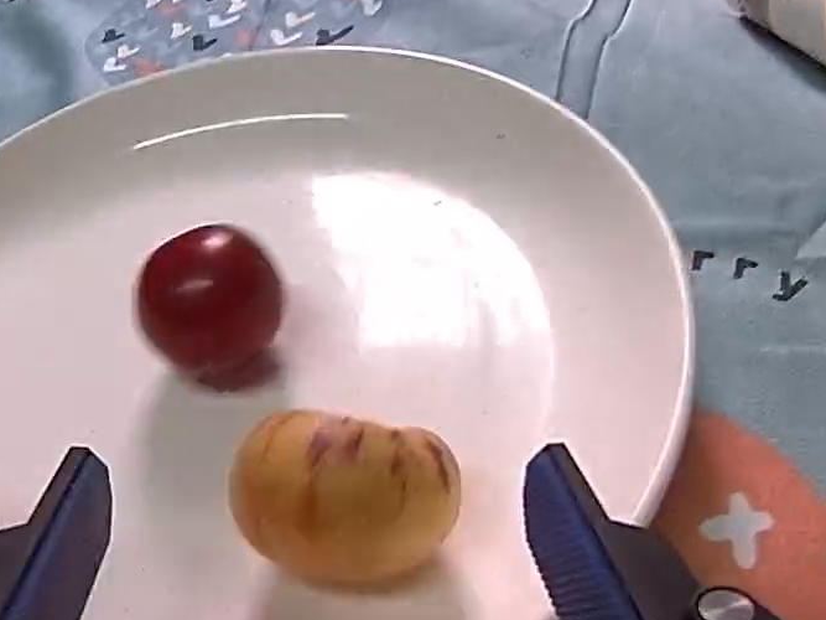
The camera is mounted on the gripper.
will need to grip the tan fruit @ x=334, y=497, how wide is it
Options: 91 mm | 12 mm | 46 mm | 24 mm
-> 46 mm
Which has the larger depth value, the tan fruit @ x=334, y=497 or the white oval plate?
Options: the white oval plate | the tan fruit
-> the white oval plate
